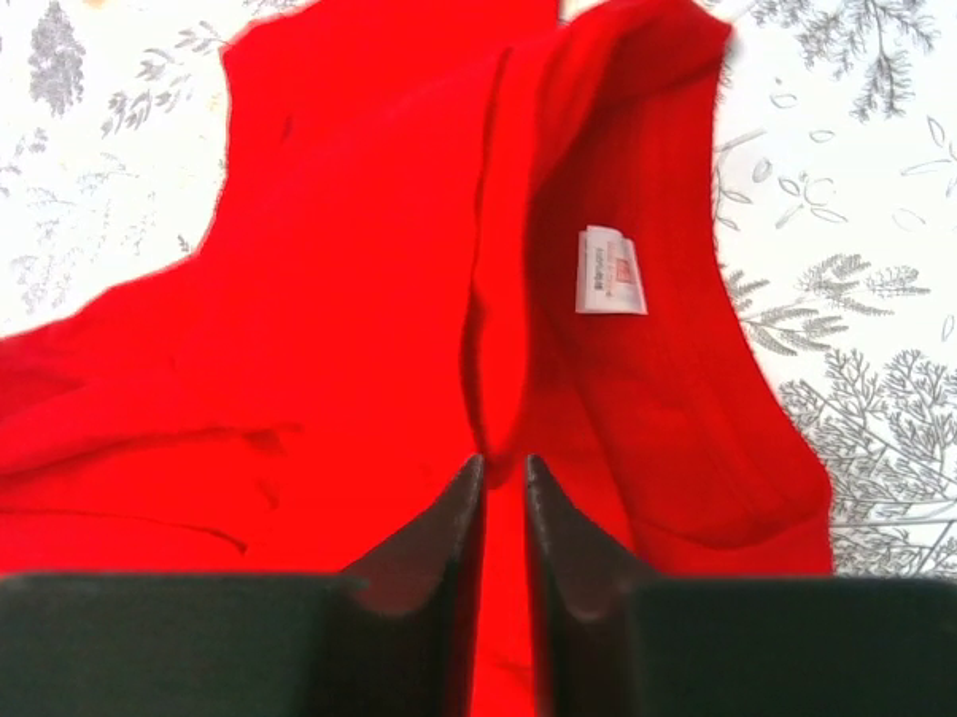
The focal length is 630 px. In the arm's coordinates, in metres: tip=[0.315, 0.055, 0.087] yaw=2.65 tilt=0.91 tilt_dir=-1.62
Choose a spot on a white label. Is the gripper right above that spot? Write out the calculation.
White label: pixel (609, 272)
Where the gripper would land: (604, 431)
Gap right in the image: about 0.004 m
Gap up in the image: about 0.051 m
Image right, in the arm's axes = (cos(yaw), sin(yaw)) = (cos(2.65), sin(2.65)) = (-0.882, 0.472)
Image up, in the arm's axes = (-sin(yaw), cos(yaw)) = (-0.472, -0.882)
Move = gap right * image right + gap up * image up = 0.004 * (-0.882, 0.472) + 0.051 * (-0.472, -0.882) = (-0.028, -0.043) m
Goal = tip + move = (0.315, 0.055) + (-0.028, -0.043) = (0.287, 0.012) m
Length of the move = sqrt((-0.028)^2 + (-0.043)^2) = 0.051 m
Lined up (within 0.02 m)? 0.051 >= 0.02, so no
